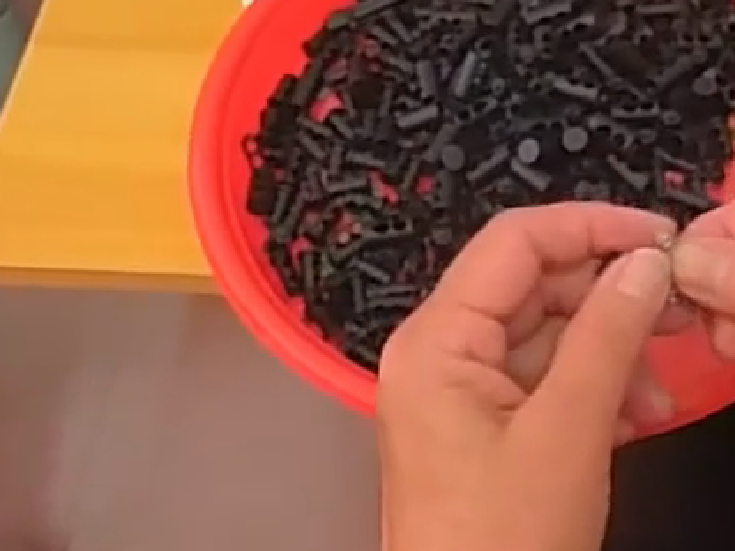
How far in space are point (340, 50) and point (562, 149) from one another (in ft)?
0.360

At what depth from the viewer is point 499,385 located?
297 millimetres

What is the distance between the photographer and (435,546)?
27.6cm

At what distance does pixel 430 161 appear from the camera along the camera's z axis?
425mm

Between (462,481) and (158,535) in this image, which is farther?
(158,535)

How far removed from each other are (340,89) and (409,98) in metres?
0.029

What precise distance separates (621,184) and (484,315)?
128 millimetres

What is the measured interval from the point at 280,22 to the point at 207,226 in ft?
0.343

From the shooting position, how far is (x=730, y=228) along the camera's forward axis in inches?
12.60

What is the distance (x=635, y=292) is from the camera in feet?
1.003

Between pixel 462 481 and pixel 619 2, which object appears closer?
pixel 462 481

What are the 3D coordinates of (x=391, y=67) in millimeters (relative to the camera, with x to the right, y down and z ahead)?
(9, -80, 458)

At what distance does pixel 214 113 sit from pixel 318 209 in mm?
52

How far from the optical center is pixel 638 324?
0.303 metres

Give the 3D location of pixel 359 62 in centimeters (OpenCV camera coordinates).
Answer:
(-0.3, -8.3, 46.6)

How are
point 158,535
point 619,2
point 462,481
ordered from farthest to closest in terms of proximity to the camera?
point 158,535, point 619,2, point 462,481

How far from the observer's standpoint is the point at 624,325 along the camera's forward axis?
30.2 cm

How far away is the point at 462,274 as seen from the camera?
310mm

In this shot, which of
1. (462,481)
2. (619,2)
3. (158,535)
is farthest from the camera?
(158,535)

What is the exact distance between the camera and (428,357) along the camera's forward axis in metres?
0.297

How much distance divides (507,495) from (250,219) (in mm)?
185

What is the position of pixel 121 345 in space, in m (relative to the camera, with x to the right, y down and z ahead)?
(-0.193, 0.054, 0.986)
